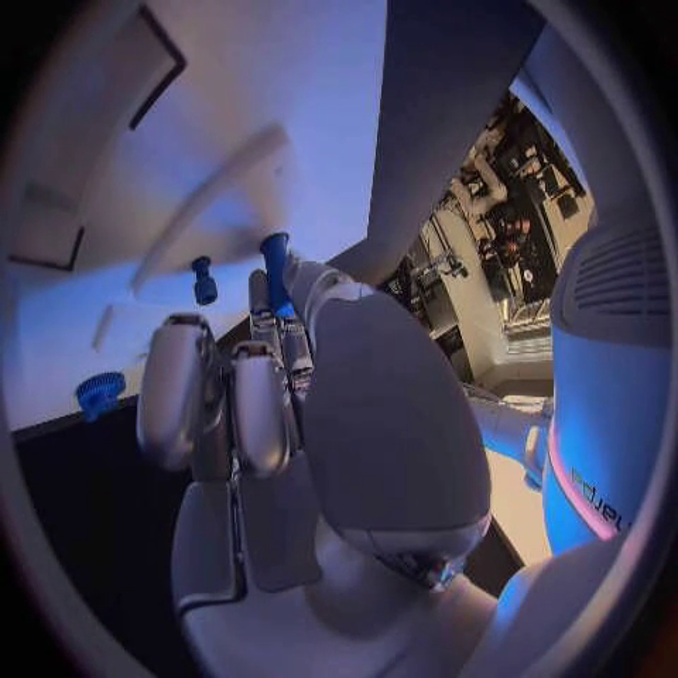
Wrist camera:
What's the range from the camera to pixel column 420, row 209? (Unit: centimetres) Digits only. 21.7
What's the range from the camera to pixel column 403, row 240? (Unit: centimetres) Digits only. 30.8
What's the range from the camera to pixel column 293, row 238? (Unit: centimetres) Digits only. 13.5
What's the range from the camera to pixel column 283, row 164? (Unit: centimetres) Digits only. 7.5
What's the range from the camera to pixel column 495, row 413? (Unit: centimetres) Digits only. 32.5
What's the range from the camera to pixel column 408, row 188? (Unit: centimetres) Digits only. 15.6
